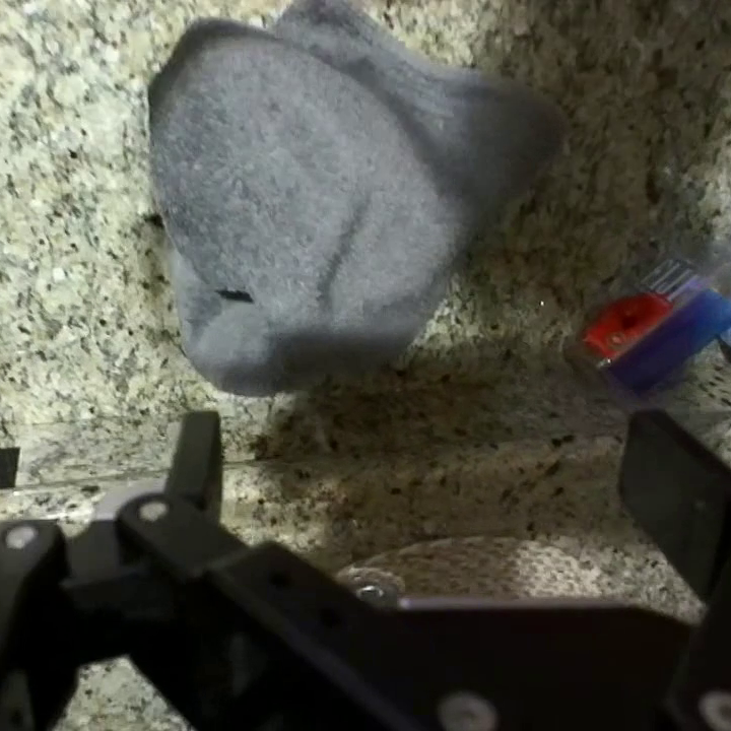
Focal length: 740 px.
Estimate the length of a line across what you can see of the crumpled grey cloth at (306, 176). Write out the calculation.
Real size ~ 22.9 cm
Endpoints: (182, 339), (406, 47)
Size in pixels = sqrt((406 - 182)**2 + (339 - 47)**2) = 368 px
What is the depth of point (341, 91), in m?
0.390
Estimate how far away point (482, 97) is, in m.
0.425
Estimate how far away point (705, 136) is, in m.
0.562
